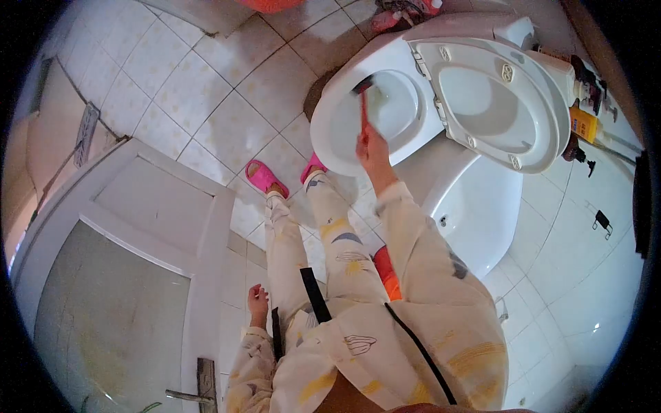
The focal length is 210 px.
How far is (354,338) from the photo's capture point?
24.0 centimetres

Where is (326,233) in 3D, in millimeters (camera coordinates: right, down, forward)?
(0, 96, 691)

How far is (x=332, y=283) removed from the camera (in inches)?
23.96

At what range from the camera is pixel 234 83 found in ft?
2.43

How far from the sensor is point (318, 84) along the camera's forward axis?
82.4 cm

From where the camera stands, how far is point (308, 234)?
4.225 ft

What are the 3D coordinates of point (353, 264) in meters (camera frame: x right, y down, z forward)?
(0.079, 0.179, 0.606)

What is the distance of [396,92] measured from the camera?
0.66 m

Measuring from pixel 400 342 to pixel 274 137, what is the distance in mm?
933

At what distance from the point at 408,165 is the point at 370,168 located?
0.33 metres

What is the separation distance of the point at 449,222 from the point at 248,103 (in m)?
1.52

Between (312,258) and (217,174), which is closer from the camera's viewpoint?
(217,174)

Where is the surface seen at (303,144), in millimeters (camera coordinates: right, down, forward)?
(-111, -281, 969)

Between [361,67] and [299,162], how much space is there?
0.60m

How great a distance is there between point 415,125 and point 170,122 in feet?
3.44

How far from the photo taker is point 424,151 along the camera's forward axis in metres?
0.68

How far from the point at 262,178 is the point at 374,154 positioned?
693mm

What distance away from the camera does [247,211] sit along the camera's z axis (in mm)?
1115

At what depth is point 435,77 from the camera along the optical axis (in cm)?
45.4
